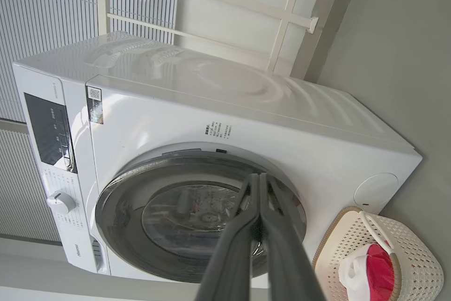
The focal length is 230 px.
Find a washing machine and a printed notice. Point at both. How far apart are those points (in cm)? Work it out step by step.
Washing machine: at (159, 119), depth ≈ 42.8 cm
Printed notice: at (217, 130), depth ≈ 44.7 cm
Gap across the image ≈ 10.7 cm
Depth gap = 44.7 - 42.8 = 1.9 cm
Total distance = sqrt(gap across the image^2 + depth gap^2) = sqrt(10.7^2 + 1.9^2) = 10.9 cm
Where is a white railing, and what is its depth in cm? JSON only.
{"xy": [288, 18], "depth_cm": 118.0}
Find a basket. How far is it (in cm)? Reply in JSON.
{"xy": [357, 235], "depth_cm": 62.1}
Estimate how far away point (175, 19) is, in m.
1.238
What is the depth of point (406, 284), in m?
0.396
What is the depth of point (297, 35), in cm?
131.5
